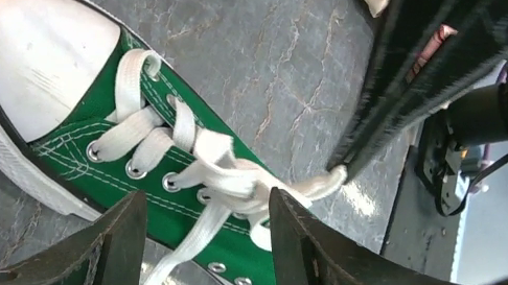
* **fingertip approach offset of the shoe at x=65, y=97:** 3.6 centimetres
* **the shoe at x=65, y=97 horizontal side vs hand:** left
